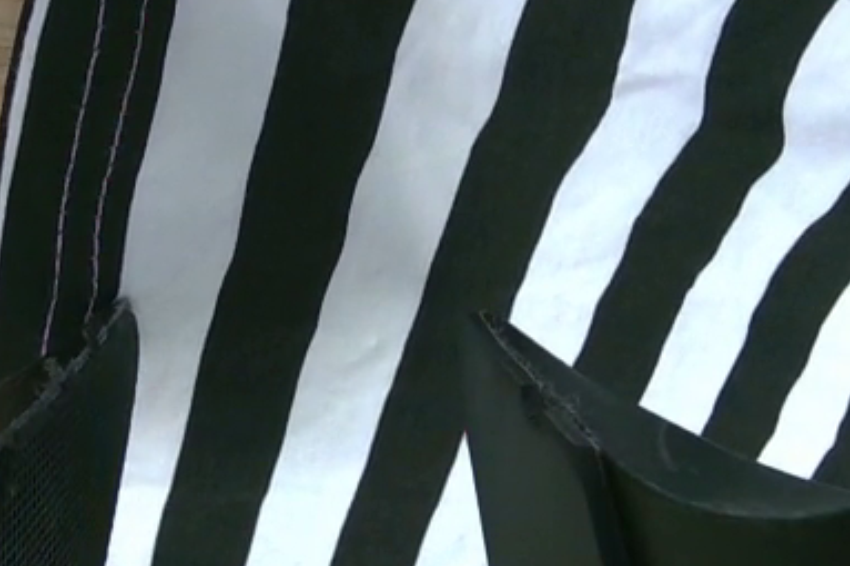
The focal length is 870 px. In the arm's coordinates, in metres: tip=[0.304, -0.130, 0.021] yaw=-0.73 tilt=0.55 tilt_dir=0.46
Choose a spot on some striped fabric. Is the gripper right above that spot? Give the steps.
Striped fabric: at (591, 12)
Spot straight below the gripper: (294, 307)
Gap right in the image ~ 0.050 m
Gap up in the image ~ 0.052 m
Image right, in the arm's axes = (cos(yaw), sin(yaw)) = (cos(-0.73), sin(-0.73)) = (0.745, -0.667)
Image up, in the arm's axes = (-sin(yaw), cos(yaw)) = (0.667, 0.745)
Move = gap right * image right + gap up * image up = 0.050 * (0.745, -0.667) + 0.052 * (0.667, 0.745) = (0.072, 0.005) m
New position = tip + move = (0.304, -0.130) + (0.072, 0.005) = (0.376, -0.125) m
Distance to move = sqrt(0.072**2 + 0.005**2) = 0.072 m
Lined up (within 0.02 m)? 0.072 >= 0.02, so no
